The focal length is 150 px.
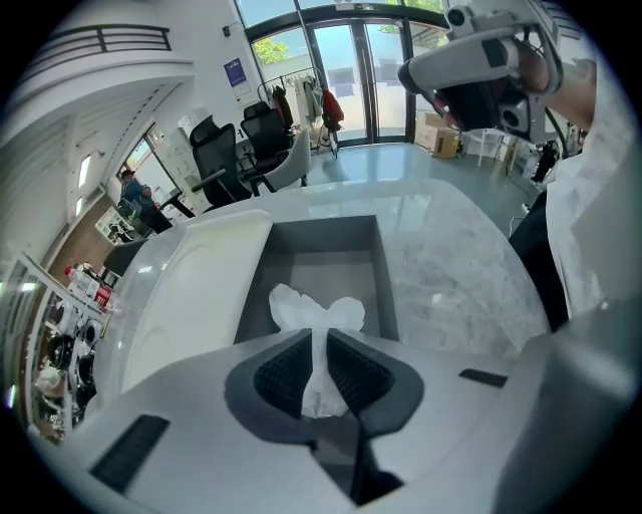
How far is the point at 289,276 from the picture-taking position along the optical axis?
0.18 m

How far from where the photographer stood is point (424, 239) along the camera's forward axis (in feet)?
0.61

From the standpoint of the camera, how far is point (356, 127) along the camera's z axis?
2200mm

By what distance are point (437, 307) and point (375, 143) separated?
327.7 cm

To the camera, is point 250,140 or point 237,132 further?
point 237,132

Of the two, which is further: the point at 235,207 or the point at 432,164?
the point at 432,164

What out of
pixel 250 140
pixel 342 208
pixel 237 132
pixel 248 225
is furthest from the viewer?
pixel 237 132

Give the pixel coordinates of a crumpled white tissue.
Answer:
(318,330)

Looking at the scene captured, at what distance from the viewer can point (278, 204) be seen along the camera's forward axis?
0.31m

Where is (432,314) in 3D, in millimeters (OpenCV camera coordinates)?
(114, 60, 128)

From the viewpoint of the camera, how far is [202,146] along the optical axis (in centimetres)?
83.6

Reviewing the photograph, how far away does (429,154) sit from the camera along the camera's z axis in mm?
1896

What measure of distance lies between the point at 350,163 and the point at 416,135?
1.48 m

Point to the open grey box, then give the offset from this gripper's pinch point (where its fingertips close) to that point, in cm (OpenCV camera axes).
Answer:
(329, 263), offset (0.2, -4.4, 7.2)

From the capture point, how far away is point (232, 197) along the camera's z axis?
826mm

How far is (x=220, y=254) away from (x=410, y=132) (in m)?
3.48

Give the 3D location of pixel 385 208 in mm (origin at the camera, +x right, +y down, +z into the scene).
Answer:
(109, -81, 237)

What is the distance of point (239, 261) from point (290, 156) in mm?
836

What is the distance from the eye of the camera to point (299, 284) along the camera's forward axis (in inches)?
6.87
